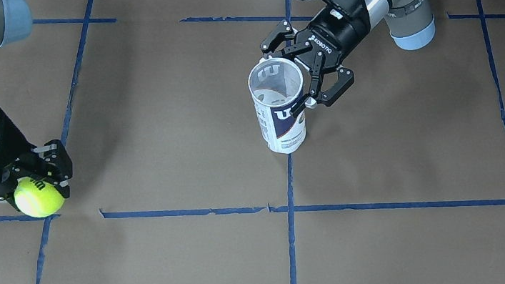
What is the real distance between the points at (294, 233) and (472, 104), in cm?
41.2
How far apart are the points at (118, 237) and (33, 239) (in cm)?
13.3
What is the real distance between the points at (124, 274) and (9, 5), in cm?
42.2
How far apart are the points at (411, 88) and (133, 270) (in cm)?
58.5
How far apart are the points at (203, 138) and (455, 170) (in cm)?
45.4
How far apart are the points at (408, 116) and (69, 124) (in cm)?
61.2
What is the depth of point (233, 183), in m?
0.848
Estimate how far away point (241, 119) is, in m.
0.900
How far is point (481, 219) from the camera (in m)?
0.842
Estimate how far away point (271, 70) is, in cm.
73.2
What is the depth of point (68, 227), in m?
0.806
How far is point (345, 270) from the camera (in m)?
0.795
